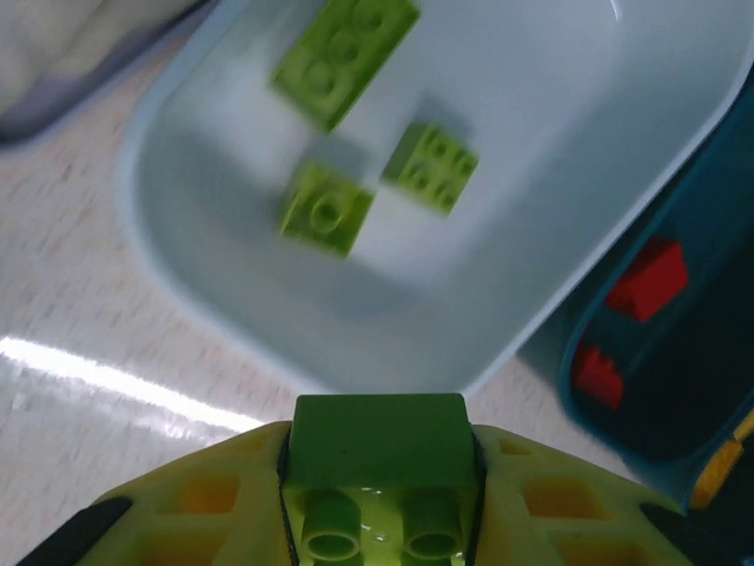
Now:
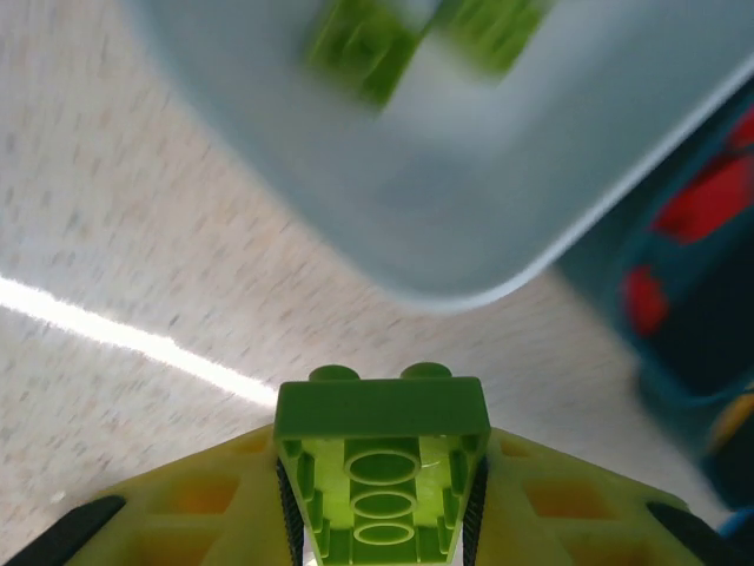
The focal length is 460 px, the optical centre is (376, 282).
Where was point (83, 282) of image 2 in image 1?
[107, 409]
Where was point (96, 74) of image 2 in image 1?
[114, 249]
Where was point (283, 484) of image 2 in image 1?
on the gripper
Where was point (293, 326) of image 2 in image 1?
hidden
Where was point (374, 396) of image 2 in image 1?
on the gripper
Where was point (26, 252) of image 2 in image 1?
[60, 391]
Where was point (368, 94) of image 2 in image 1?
[332, 248]
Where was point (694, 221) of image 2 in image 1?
[640, 303]
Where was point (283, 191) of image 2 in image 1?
[263, 351]
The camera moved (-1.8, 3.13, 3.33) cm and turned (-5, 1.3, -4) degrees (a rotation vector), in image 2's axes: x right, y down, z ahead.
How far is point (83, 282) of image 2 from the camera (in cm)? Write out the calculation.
Match in image 1: (107, 409)
Lens distortion: small
Corrected for the turn = (107, 409) rotated by (5, -1.3, 4) degrees = (91, 349)
Parallax in y = 349 - 282 = 67 px
Pixels from centre = 349 - 282 = 67 px
Depth = (focal length * move down - pixels from centre * move ahead) / parallax = (460 * 3.13 - 67 * 3.33) / 67 = (1439.8 - 223.11) / 67 = 1216.69 / 67 = 18.2 cm
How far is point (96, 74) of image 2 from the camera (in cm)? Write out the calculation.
Match in image 1: (114, 249)
Lens distortion: small
Corrected for the turn = (114, 249) rotated by (5, -1.3, 4) degrees = (101, 188)
Parallax in y = 188 - 74 = 114 px
Pixels from centre = 188 - 282 = -94 px
Depth = (focal length * move down - pixels from centre * move ahead) / parallax = (460 * 3.13 - (-94) * 3.33) / 114 = (1439.8 - (-313.02)) / 114 = 1752.82 / 114 = 15.4 cm
